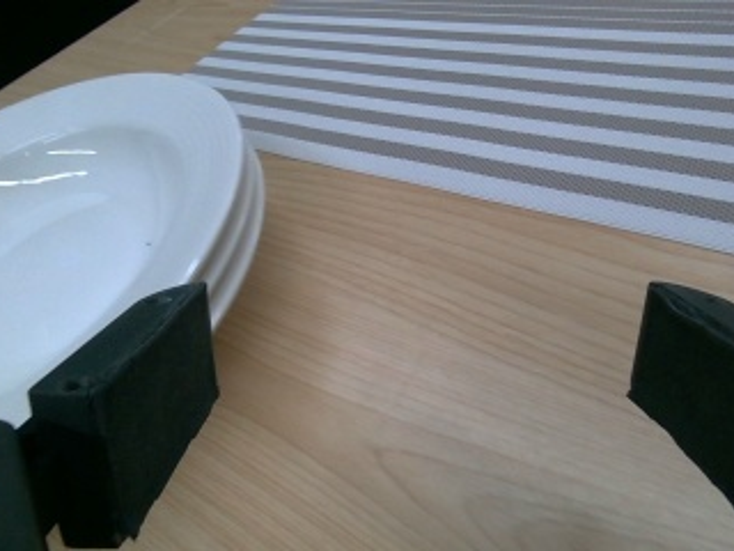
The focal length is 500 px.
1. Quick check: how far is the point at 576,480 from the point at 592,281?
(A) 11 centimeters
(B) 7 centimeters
B
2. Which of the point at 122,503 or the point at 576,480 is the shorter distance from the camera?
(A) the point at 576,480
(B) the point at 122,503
B
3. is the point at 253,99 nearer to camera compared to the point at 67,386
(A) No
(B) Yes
A
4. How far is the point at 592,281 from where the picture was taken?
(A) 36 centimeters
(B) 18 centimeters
B
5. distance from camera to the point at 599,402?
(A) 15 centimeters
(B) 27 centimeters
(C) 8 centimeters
A
